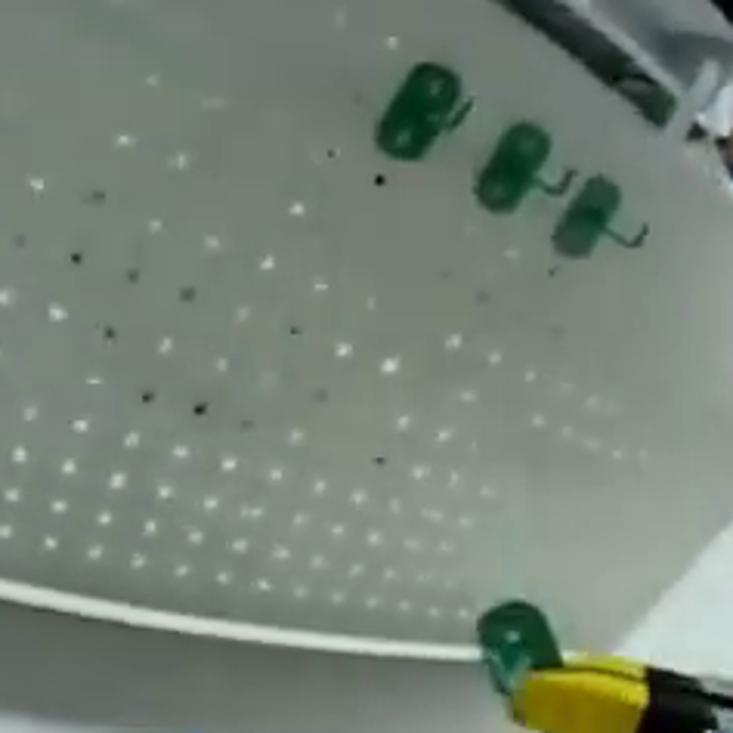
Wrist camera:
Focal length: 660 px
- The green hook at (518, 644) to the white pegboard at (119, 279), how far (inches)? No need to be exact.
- Roughly 8 inches in a straight line.
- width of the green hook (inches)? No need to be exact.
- Best guess: 1 inch.
